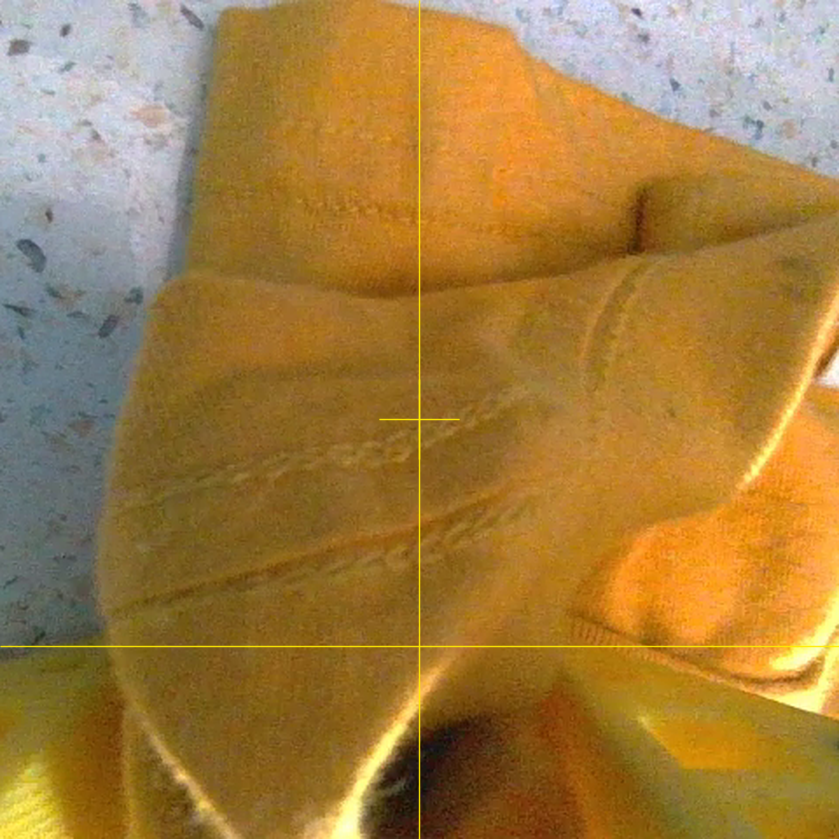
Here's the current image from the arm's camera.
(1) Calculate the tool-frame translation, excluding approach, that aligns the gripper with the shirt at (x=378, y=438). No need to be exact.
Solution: 0.00 m to the right, 0.04 m up
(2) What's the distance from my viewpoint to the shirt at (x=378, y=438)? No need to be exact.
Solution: 0.07 m
